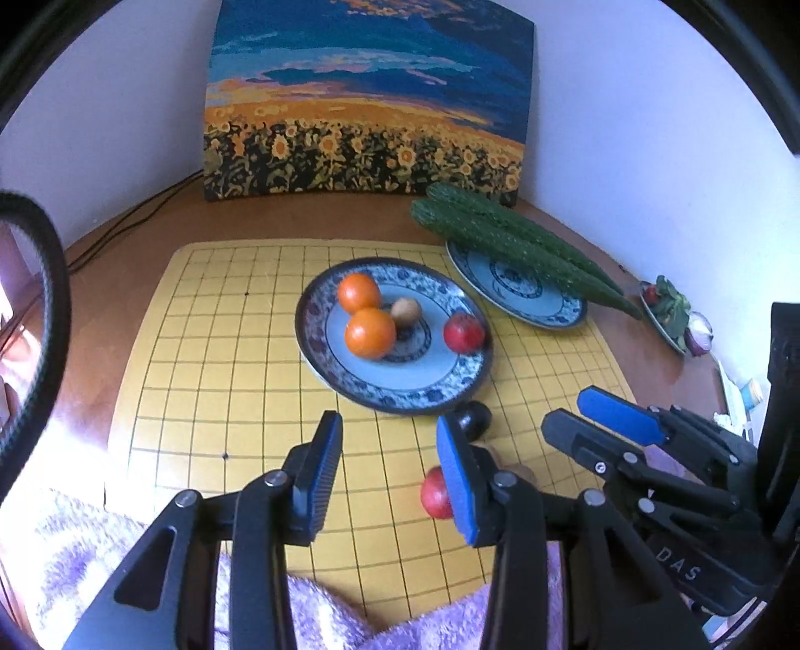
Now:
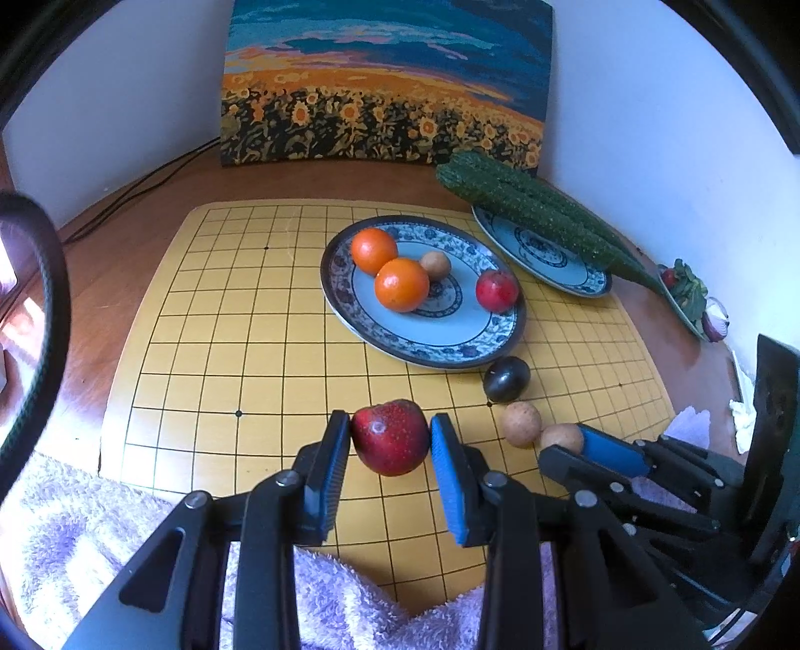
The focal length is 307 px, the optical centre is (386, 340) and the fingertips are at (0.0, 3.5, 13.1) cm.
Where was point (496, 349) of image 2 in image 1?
[460, 392]
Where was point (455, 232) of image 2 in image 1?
[427, 272]
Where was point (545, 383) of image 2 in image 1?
[511, 420]
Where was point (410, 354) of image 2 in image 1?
[377, 402]
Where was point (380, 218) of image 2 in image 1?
[354, 261]
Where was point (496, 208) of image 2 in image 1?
[469, 244]
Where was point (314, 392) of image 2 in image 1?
[291, 436]
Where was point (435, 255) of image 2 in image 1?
[405, 302]
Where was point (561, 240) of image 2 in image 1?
[535, 272]
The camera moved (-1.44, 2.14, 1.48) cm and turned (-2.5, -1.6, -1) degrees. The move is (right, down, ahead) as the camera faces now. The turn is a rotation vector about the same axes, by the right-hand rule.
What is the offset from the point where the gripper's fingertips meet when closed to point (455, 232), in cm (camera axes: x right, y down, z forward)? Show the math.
Match in image 1: (427, 272)
Lens distortion: too large to triangulate
Depth ≈ 24.8 cm
Right of the camera ≈ 5.9 cm
Down from the camera ≈ -9.3 cm
From the fingertips = (right, down, depth) − fingertips = (5.9, -9.3, 24.8) − (0.0, 3.5, 13.1) = (5.9, -12.8, 11.7) cm
Between the fingers? no
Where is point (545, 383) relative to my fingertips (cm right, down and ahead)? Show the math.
Match in image 1: (511, 420)
Lens distortion: too large to triangulate
Depth ≈ 19.0 cm
Right of the camera ≈ 11.0 cm
Down from the camera ≈ 2.9 cm
From the fingertips = (right, down, depth) − fingertips = (11.0, 2.9, 19.0) − (0.0, 3.5, 13.1) = (11.0, -0.6, 5.9) cm
Between the fingers? no
